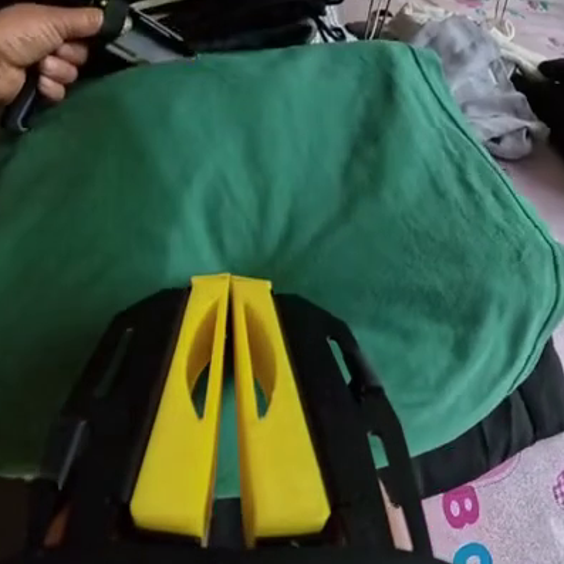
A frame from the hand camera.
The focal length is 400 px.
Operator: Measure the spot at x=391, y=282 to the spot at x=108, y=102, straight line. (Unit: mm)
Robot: about 214 mm
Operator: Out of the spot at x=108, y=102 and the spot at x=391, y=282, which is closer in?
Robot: the spot at x=391, y=282
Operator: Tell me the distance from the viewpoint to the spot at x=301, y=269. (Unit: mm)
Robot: about 191 mm
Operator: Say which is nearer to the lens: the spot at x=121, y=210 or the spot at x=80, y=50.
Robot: the spot at x=121, y=210
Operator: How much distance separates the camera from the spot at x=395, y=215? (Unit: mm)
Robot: about 206 mm
